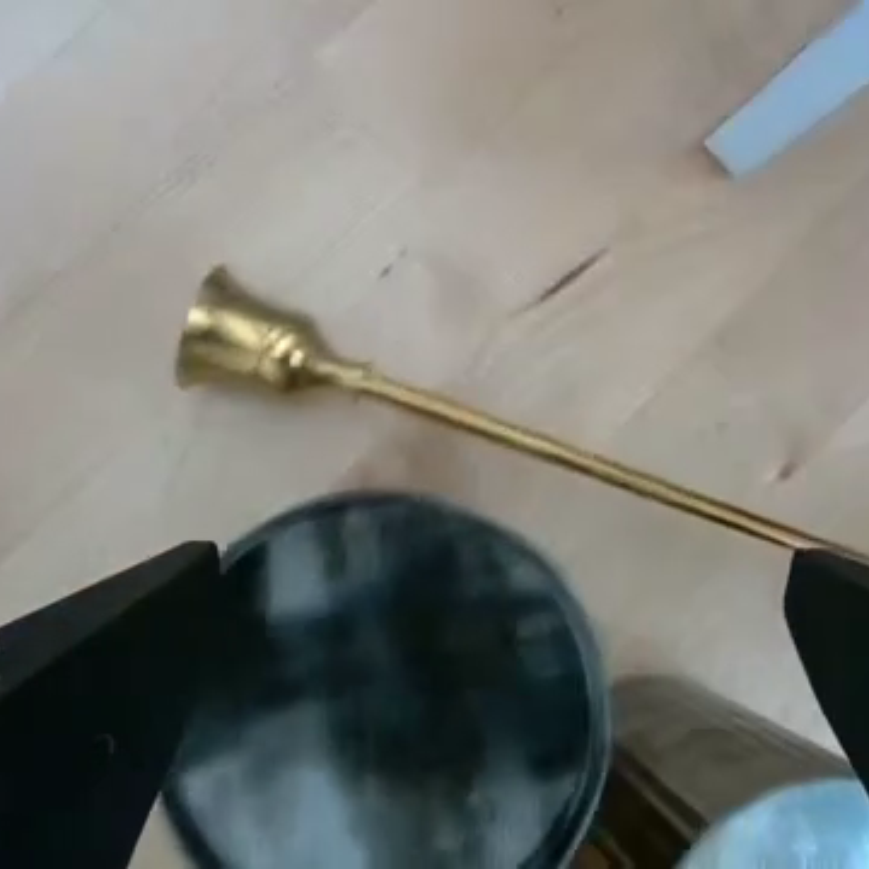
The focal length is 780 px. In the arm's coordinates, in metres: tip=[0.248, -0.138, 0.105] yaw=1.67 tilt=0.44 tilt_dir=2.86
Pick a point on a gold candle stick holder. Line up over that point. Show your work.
Gold candle stick holder: pixel (616, 471)
Going straight down, the gripper lands at: (457, 560)
Error right in the picture ≈ 0.065 m
Error up in the picture ≈ 0.018 m
Picture right, in the arm's axes = (cos(yaw), sin(yaw)) = (cos(1.67), sin(1.67)) = (-0.099, 0.995)
Picture up, in the arm's axes = (-sin(yaw), cos(yaw)) = (-0.995, -0.099)
Move = error right · picture right + error up · picture up = 0.065 · (-0.099, 0.995) + 0.018 · (-0.995, -0.099) = (-0.024, 0.063) m
Goal = tip + move = (0.248, -0.138) + (-0.024, 0.063) = (0.224, -0.075) m
Distance to move = √((-0.024)² + 0.063²) = 0.067 m
Lined up before moving (within 0.02 m)? 0.067 ≥ 0.02, so no
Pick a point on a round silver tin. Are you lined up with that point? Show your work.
Round silver tin: pixel (382, 665)
Going straight down, the gripper lands at: (457, 560)
Error right in the picture ≈ -0.013 m
Error up in the picture ≈ -0.018 m
Picture right, in the arm's axes = (cos(yaw), sin(yaw)) = (cos(1.67), sin(1.67)) = (-0.099, 0.995)
Picture up, in the arm's axes = (-sin(yaw), cos(yaw)) = (-0.995, -0.099)
Move = error right · picture right + error up · picture up = -0.013 · (-0.099, 0.995) + (-0.018) · (-0.995, -0.099) = (0.019, -0.011) m
Goal = tip + move = (0.248, -0.138) + (0.019, -0.011) = (0.267, -0.149) m
Distance to move = √(0.019² + (-0.011)²) = 0.022 m
Lined up (within 0.02 m)? 0.022 ≥ 0.02, so no
